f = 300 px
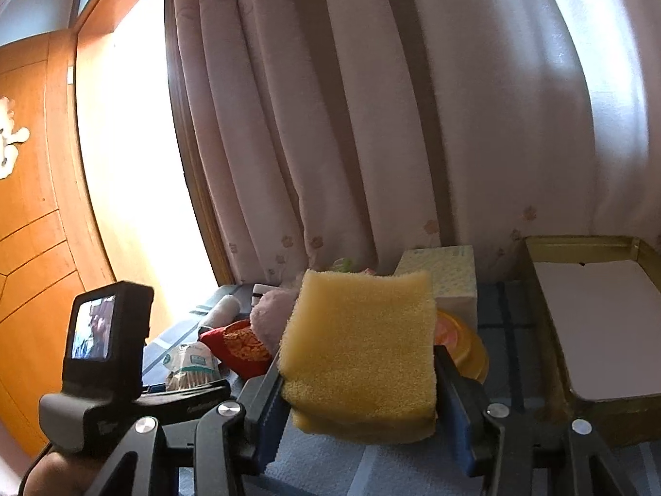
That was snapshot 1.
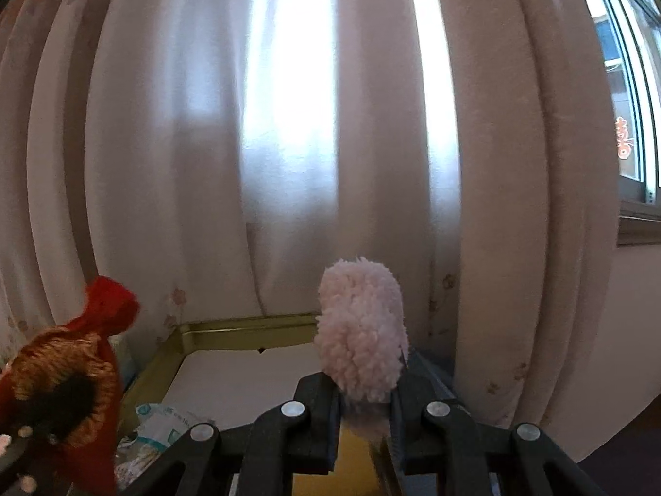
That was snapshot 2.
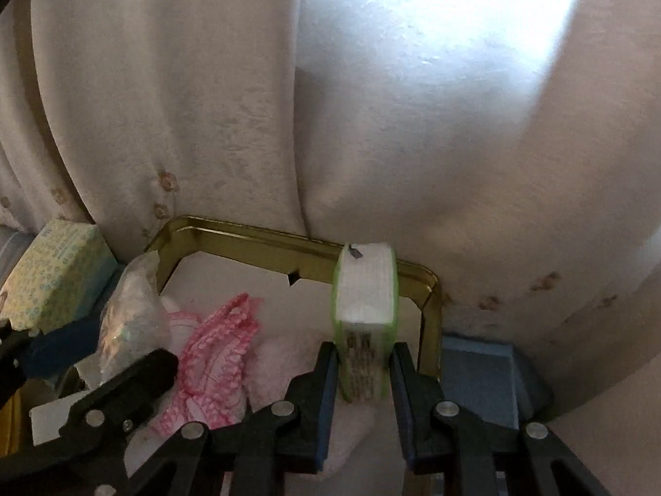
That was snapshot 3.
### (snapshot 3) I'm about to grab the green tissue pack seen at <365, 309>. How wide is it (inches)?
0.9 in

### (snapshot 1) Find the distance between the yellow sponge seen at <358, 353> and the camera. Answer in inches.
3.9 in

